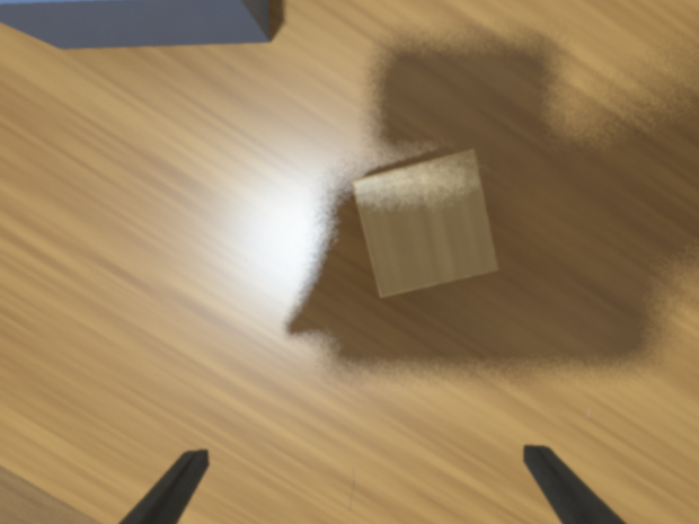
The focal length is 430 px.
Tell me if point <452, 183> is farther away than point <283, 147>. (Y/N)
N
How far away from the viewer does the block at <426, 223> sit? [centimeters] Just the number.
11.8
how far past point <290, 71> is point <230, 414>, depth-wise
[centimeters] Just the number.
2.2
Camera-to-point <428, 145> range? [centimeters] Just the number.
14.7
